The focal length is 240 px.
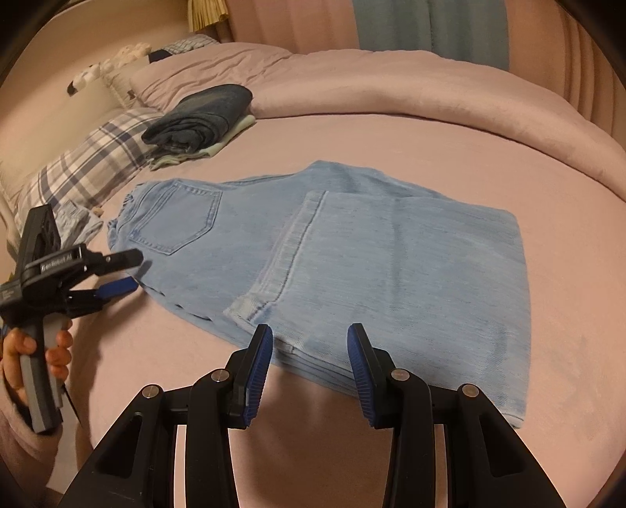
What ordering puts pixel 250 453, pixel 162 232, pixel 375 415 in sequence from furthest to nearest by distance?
pixel 162 232 → pixel 250 453 → pixel 375 415

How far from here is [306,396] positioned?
0.12 meters

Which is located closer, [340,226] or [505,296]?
[505,296]

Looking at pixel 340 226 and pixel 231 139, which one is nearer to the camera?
pixel 340 226

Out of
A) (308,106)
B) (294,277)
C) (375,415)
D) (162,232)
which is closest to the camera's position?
(375,415)

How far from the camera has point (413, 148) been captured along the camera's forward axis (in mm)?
271

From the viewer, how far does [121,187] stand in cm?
42.3

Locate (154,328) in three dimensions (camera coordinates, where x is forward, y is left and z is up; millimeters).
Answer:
(164, 131, -50)

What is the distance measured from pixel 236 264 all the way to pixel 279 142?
0.858ft

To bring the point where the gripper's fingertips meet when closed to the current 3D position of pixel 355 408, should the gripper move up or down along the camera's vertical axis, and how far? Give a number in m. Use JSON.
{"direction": "down", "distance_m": 0.039}

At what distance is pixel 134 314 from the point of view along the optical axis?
177 mm

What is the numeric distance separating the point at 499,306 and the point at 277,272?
15.4 centimetres

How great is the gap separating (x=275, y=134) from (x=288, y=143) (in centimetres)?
6.7

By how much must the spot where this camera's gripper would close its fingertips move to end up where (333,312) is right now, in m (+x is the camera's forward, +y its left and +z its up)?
(0.016, -0.010, 0.009)

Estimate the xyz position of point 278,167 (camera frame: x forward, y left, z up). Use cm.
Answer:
(29.0, 4.6, 12.7)

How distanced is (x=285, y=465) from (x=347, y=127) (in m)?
0.42

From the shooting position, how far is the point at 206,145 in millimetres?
387

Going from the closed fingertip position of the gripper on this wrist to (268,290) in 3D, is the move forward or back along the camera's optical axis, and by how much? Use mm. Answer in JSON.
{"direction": "forward", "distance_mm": 32}

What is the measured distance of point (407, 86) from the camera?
0.30m

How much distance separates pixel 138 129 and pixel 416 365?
751mm

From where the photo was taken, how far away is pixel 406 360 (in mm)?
120

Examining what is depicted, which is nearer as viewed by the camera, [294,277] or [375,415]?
[375,415]

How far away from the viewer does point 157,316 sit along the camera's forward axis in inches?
6.75

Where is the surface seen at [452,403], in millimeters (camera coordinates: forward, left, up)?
(64, -47, -46)

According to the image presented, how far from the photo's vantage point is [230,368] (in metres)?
0.08

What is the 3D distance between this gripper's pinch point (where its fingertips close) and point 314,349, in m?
0.01

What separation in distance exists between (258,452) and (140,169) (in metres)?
0.64
